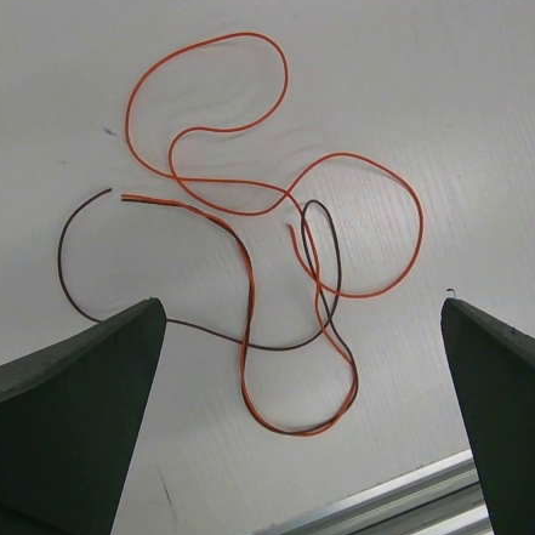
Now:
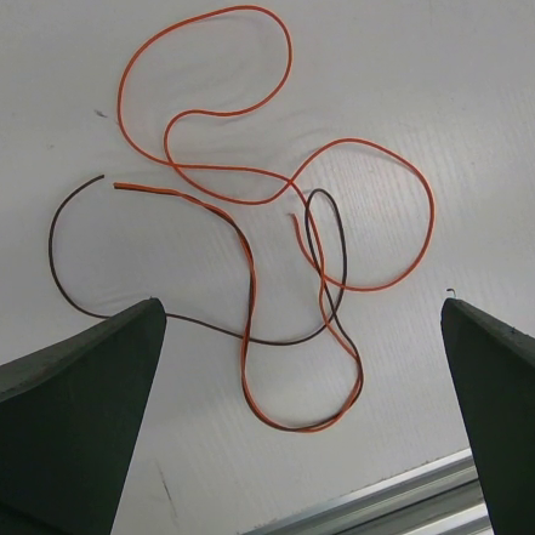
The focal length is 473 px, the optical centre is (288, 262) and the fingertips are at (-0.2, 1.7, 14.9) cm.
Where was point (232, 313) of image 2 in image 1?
[232, 320]
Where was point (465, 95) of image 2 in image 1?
[449, 113]
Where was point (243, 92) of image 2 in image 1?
[242, 111]
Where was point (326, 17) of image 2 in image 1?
[320, 43]
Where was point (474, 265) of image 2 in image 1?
[463, 272]
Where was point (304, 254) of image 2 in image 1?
[301, 262]
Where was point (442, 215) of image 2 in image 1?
[430, 225]
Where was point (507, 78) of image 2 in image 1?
[488, 98]
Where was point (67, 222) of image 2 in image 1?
[76, 233]
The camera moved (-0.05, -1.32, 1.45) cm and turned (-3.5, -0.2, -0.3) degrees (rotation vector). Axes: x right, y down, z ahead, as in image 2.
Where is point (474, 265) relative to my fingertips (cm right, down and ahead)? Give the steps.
Match in image 1: (463, 272)
Lens distortion: small
Corrected for the turn = (463, 272) rotated by (3.5, 0.2, 0.3) degrees = (465, 244)
Parallax in y = 244 - 265 = -21 px
Pixels from centre = 244 - 262 = -18 px
Depth = (focal length * move down - pixels from centre * move ahead) / parallax = (473 * (-1.32) - (-18) * 1.45) / (-21) = (-624.36 - (-26.1)) / (-21) = -598.26 / (-21) = 28.5 cm
Right of the camera: about 11.4 cm
Down from the camera: about 0.2 cm
Offset = (right, down, depth) - fingertips = (11.4, 0.2, 28.5) - (-0.2, 1.7, 14.9) = (11.6, -1.5, 13.6) cm
Would closing now pinch that exact spot? no
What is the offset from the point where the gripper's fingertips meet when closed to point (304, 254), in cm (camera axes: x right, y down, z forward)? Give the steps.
Match in image 1: (301, 262)
Lens distortion: small
Corrected for the turn = (301, 262) rotated by (3.5, 0.2, 0.3) degrees = (303, 233)
Parallax in y = 233 - 254 = -21 px
Pixels from centre = 233 - 262 = -29 px
Depth = (focal length * move down - pixels from centre * move ahead) / parallax = (473 * (-1.32) - (-29) * 1.45) / (-21) = (-624.36 - (-42.05)) / (-21) = -582.31 / (-21) = 27.7 cm
Right of the camera = (x - centre x) * depth / focal length = (304 - 288) * 27.7 / 473 = 0.9 cm
Down from the camera = (y - centre y) * depth / focal length = (254 - 262) * 27.7 / 473 = -0.5 cm
Offset = (right, down, depth) - fingertips = (0.9, -0.5, 27.7) - (-0.2, 1.7, 14.9) = (1.1, -2.2, 12.8) cm
Would closing now pinch that exact spot? no
